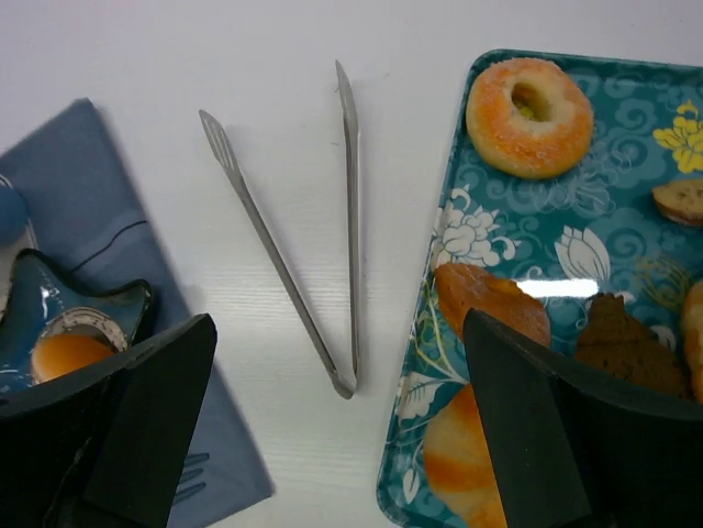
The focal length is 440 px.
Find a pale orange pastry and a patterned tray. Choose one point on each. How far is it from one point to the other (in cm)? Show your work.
Pale orange pastry: pixel (528, 112), depth ≈ 31.8 cm
Patterned tray: pixel (582, 233), depth ≈ 31.9 cm
Difference in the image plane ≈ 9.8 cm
Depth difference = 31.9 - 31.8 = 0.1 cm
Straight-line distance = √(difference in the image plane² + depth difference²) = √(9.8² + 0.1²) = 9.8 cm
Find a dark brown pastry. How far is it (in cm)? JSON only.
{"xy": [613, 343], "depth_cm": 27.4}
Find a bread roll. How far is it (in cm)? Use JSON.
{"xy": [677, 198], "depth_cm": 28.4}
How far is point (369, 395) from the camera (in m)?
0.343
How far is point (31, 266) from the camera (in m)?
0.387
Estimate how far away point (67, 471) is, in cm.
7.4
